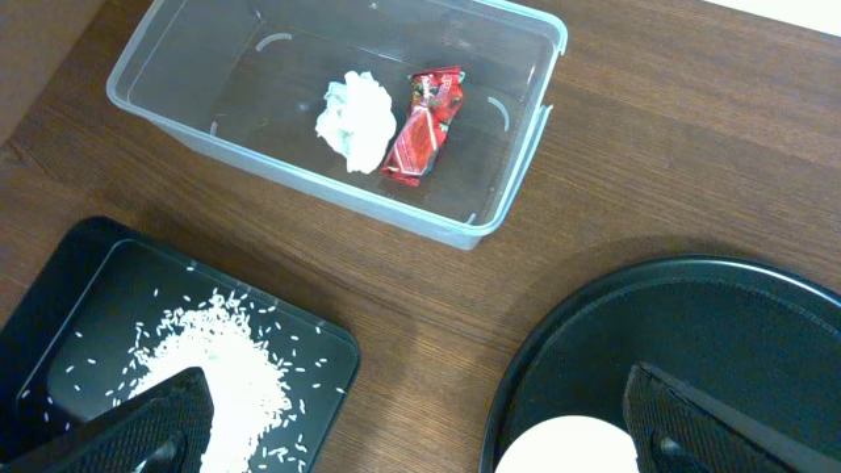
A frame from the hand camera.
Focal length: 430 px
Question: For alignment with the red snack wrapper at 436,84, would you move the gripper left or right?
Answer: right

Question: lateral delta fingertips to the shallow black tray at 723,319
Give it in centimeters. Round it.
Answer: right 25 centimetres

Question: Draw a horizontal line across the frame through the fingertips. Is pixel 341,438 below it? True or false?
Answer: true

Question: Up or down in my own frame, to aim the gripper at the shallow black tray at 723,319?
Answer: down

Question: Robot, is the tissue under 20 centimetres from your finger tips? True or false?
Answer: false

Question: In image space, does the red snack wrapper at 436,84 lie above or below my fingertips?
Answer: above

